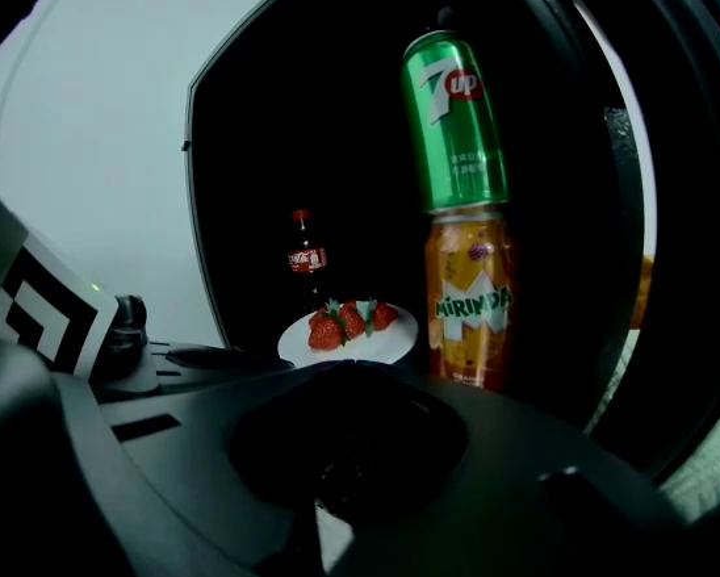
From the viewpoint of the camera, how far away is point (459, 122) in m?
0.07

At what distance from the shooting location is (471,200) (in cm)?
8.5

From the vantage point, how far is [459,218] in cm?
9.3

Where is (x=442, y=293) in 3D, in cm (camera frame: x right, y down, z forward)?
(4.6, 0.3, 10.8)

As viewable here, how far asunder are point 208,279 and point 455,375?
26.9 centimetres

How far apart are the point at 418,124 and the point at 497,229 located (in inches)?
2.91

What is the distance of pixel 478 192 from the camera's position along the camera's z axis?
8.1 centimetres

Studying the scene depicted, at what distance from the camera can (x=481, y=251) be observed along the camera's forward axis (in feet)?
0.29

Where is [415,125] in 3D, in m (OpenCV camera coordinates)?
(0.034, -0.095, 0.092)

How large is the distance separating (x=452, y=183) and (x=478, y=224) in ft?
0.08

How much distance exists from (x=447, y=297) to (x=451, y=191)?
5.7cm

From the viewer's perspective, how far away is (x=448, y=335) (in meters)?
0.11

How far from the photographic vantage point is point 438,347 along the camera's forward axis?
118 millimetres

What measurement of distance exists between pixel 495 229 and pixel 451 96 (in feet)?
0.24

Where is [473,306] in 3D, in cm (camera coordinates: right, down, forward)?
(5.9, 1.0, 9.6)

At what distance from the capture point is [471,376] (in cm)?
10.7

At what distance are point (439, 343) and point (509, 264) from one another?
0.06 m

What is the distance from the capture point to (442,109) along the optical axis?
74mm
